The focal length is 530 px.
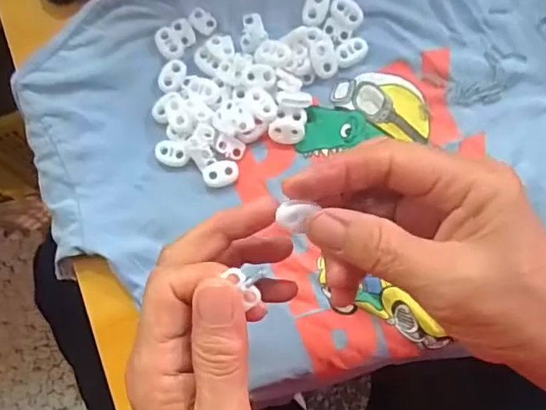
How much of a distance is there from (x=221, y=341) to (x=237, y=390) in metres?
0.02

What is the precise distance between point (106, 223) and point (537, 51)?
29.2cm

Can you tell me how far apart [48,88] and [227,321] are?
9.11 inches

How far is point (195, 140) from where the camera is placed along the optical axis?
13.32 inches

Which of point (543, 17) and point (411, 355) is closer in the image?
point (411, 355)

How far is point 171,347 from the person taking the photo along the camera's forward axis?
0.670 feet

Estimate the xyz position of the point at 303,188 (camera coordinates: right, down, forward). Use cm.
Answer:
(1.3, -0.6, 22.7)

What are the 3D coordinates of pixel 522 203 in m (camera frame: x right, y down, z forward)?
(0.098, 0.000, 0.213)

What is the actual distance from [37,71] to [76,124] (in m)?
0.04

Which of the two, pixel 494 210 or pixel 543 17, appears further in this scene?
pixel 543 17

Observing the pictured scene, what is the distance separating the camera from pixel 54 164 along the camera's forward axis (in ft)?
1.14

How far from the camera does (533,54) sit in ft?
1.15

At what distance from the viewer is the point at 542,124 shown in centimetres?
34.1

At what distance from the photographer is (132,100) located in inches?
13.89

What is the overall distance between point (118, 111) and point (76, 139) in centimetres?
3.3

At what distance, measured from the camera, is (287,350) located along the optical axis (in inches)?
12.44

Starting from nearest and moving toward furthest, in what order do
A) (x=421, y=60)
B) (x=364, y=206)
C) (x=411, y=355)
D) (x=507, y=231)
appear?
(x=507, y=231), (x=364, y=206), (x=411, y=355), (x=421, y=60)

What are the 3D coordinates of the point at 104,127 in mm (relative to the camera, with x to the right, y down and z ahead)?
(-111, -49, 351)

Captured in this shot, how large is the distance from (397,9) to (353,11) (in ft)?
0.10

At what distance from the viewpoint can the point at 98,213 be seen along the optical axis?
1.098 ft

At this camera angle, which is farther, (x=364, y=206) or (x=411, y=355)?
(x=411, y=355)

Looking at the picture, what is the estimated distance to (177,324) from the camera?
206 mm

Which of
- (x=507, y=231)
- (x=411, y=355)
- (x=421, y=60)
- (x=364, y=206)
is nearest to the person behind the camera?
(x=507, y=231)
